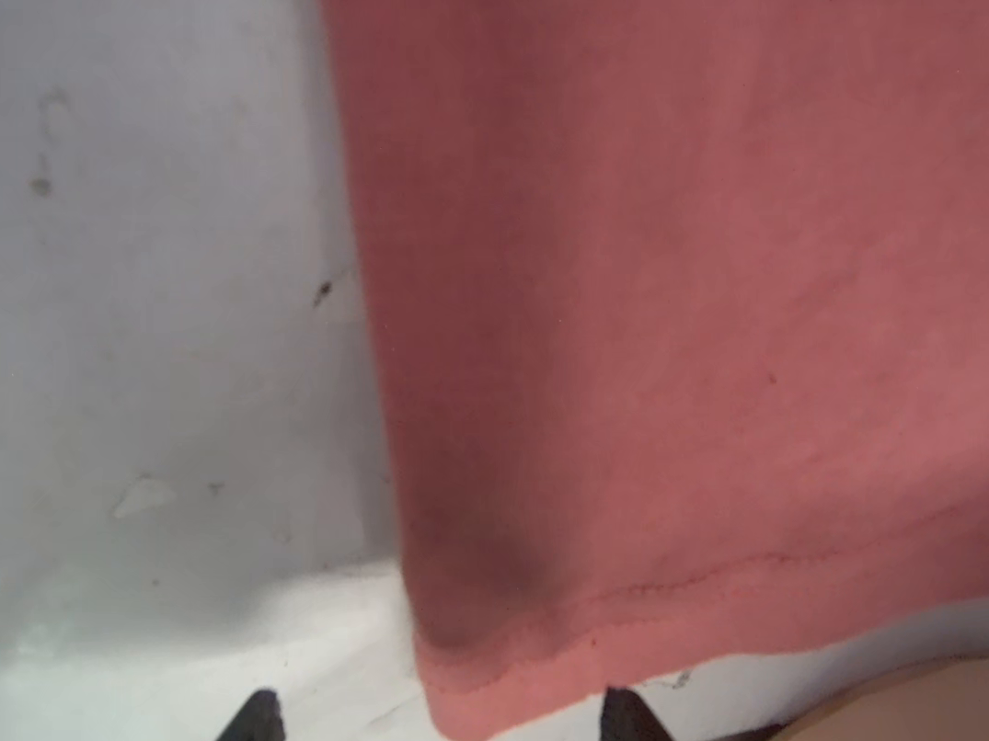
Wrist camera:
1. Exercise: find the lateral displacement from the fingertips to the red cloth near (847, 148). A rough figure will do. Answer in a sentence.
For the fingers to line up with the red cloth near (847, 148), the hand should shift 2 inches to the right.
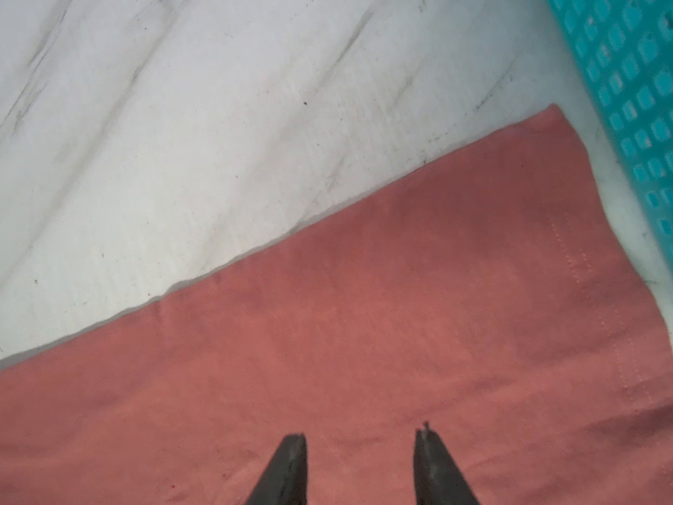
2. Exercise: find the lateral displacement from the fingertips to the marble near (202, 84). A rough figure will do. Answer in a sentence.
For the fingers to line up with the marble near (202, 84), the hand should shift 3 inches to the left.
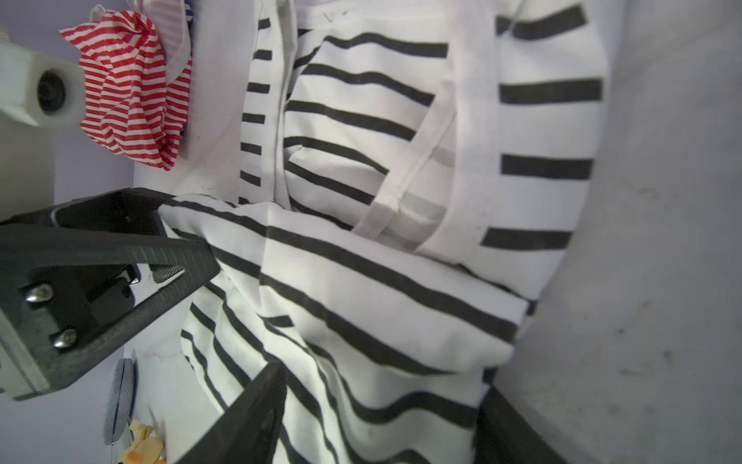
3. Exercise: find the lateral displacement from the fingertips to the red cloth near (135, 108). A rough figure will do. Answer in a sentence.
For the fingers to line up with the red cloth near (135, 108), the hand should shift 9 inches to the left.
